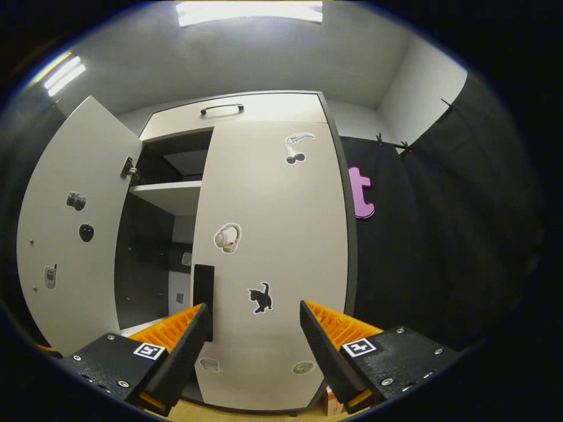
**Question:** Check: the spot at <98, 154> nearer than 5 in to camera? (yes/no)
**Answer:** no

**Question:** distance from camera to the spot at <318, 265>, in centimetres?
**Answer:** 27.7 cm

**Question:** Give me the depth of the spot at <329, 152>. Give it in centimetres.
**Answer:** 35.2 cm

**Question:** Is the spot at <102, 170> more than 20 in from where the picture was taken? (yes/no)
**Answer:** no

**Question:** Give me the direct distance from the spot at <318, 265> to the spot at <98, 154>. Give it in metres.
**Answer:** 0.507 m

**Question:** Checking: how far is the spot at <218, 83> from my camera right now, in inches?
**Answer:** 60.5 in

